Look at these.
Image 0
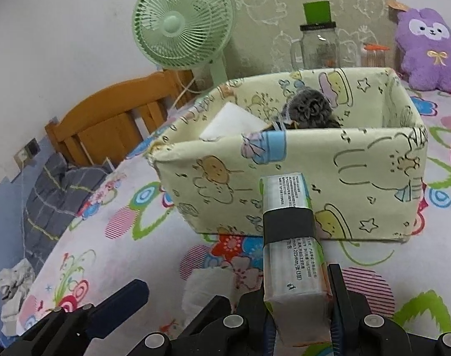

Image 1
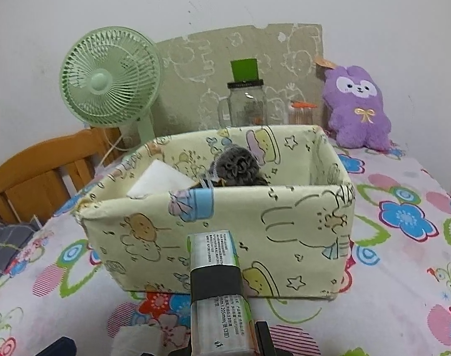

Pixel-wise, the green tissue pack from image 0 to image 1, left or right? left
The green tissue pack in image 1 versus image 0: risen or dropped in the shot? dropped
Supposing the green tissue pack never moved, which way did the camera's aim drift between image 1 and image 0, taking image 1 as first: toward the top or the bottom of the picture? the bottom
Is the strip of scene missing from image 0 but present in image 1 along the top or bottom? top
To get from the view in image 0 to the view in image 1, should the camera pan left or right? right
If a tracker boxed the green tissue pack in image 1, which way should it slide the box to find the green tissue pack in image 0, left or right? right
